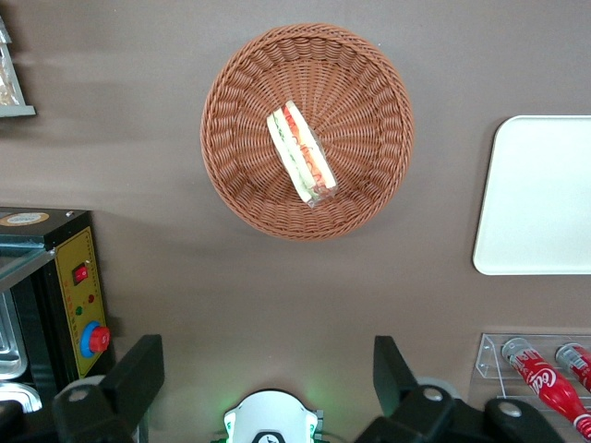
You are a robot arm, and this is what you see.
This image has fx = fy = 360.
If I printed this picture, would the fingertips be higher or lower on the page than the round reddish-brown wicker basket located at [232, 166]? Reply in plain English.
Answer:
The fingertips are lower in the picture.
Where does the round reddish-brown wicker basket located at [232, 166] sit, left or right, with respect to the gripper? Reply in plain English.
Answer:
To center on the round reddish-brown wicker basket, the arm must translate left.
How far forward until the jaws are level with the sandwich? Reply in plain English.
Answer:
Along where the gripper points, the separation between its tips and the sandwich is 317 mm.
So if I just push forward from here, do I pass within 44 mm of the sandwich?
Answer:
No.
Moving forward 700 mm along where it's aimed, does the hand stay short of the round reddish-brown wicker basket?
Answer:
No.
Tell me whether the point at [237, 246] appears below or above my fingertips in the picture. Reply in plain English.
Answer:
The point at [237, 246] appears above the fingertips in the picture.
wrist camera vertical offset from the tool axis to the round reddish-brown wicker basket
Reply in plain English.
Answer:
In the tool frame, the up-or-down offset from the tool line to the round reddish-brown wicker basket is 78 mm up.
